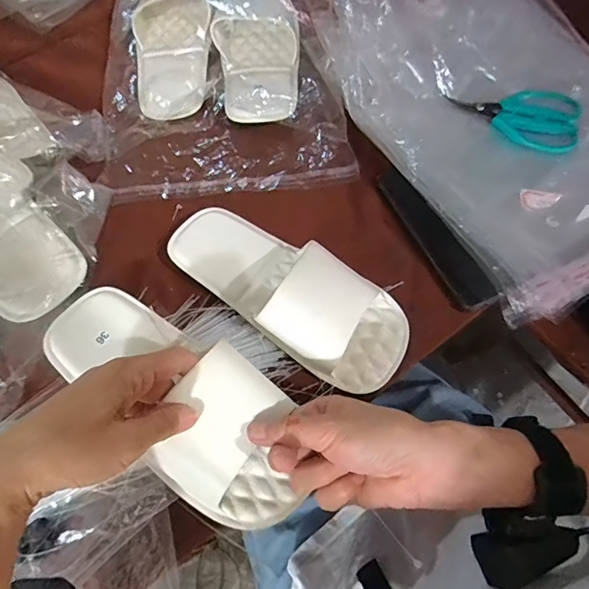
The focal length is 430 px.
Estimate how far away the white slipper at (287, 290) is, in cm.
38.2
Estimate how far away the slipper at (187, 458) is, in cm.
31.9
